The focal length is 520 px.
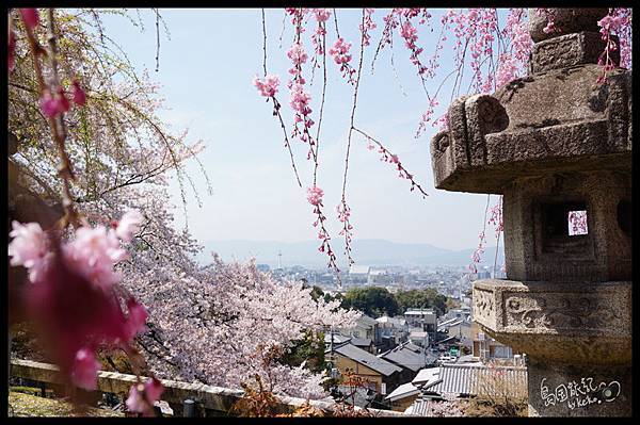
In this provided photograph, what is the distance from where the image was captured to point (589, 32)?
104 inches

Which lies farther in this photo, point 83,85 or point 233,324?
point 233,324

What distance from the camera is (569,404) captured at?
255cm

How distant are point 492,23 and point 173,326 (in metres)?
5.55

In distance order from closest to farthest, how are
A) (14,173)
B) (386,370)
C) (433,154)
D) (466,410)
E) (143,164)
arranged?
(14,173)
(433,154)
(466,410)
(143,164)
(386,370)

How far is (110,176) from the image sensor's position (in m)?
6.43

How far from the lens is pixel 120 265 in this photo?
6719 mm

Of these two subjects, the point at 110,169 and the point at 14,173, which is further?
the point at 110,169

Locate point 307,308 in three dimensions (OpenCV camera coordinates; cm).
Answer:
(-22, 175, 950)

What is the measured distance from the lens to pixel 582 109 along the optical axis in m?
2.27

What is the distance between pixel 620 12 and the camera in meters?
2.56

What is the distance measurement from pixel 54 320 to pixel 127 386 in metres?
4.10

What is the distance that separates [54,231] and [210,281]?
26.3 feet

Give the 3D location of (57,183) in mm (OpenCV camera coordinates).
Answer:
(-2495, -273, 4949)

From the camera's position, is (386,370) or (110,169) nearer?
(110,169)

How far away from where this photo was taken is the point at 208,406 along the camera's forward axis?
3.98 metres

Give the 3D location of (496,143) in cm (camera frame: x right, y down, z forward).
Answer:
(79, -31, 233)

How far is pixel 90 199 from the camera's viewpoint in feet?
16.8

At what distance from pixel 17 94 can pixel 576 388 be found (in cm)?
383

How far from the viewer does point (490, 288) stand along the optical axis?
2.59 m

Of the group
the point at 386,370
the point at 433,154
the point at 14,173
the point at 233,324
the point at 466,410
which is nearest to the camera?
the point at 14,173

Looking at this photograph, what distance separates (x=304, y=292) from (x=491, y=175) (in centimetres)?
774

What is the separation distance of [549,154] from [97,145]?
4444 millimetres
